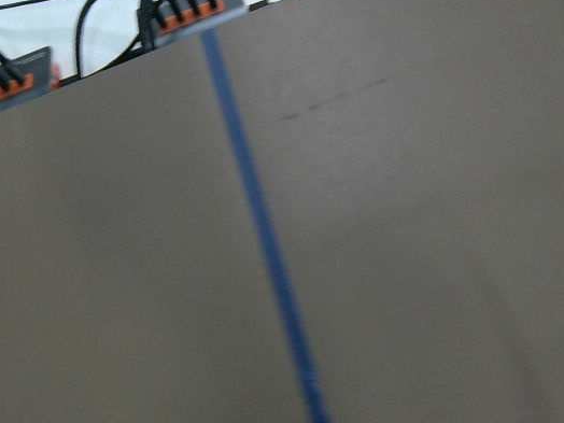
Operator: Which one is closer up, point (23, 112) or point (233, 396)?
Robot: point (233, 396)
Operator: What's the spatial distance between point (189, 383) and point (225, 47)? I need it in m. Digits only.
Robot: 0.204
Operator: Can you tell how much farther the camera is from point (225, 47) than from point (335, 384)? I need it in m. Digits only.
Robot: 0.058
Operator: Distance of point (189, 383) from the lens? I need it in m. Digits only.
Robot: 0.269
